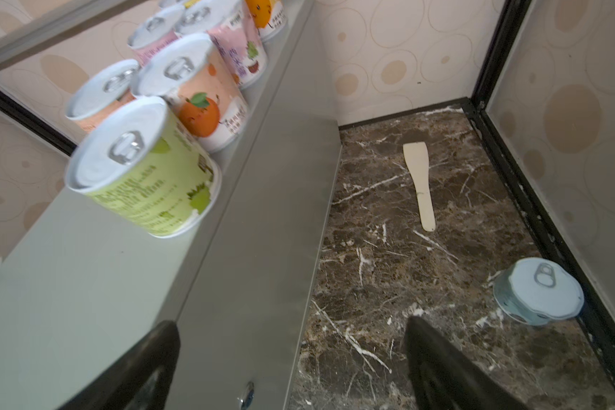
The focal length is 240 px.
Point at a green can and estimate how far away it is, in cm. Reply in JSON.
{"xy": [141, 166], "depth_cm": 13.3}
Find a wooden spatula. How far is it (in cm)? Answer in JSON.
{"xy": [416, 154], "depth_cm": 55.6}
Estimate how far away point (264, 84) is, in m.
0.247
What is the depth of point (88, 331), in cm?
16.0
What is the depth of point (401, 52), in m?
0.545
